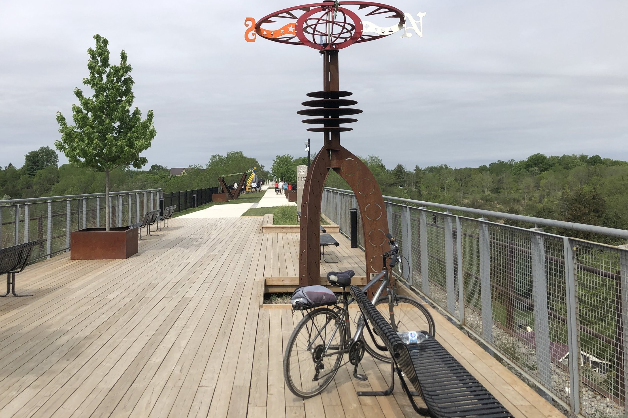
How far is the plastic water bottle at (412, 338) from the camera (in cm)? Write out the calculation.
Edge pixels: (400, 338), (428, 336)
True span ≈ 18.8 cm
Apparent span = √((428 − 400)² + (338 − 336)²) = 28 px
Focal length ≈ 470 px
Distance from the camera = focal length × true span ÷ apparent span = 470 × 18.8 ÷ 28 = 315.6 cm
